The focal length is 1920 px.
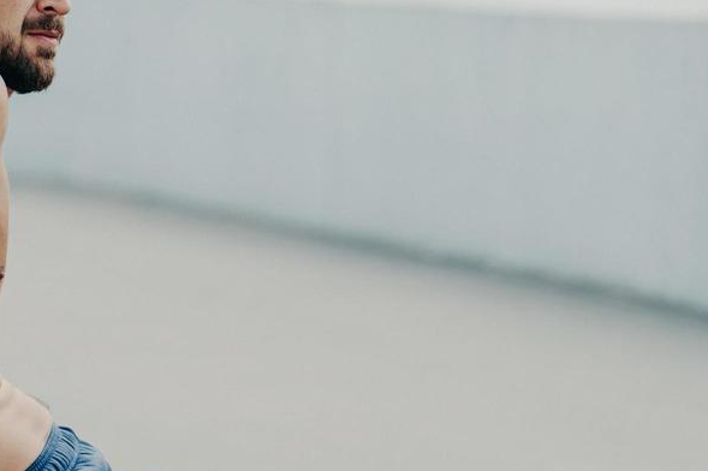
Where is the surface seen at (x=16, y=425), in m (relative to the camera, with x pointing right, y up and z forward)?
(-0.53, -0.30, 3.01)

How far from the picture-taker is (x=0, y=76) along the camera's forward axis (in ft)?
9.96

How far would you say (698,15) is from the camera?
7002 millimetres

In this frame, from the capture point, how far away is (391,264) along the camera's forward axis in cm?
795

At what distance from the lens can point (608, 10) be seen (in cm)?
736

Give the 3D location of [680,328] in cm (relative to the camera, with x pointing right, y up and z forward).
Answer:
(115, -33, 677)

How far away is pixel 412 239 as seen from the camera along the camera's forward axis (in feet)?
26.9

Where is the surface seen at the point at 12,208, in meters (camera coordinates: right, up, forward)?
(-1.67, 0.13, 9.37)

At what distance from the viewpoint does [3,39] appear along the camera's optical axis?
9.91 ft

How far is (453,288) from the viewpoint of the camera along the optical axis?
744 cm

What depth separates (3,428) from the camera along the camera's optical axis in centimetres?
298

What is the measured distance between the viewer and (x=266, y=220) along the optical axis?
896 cm
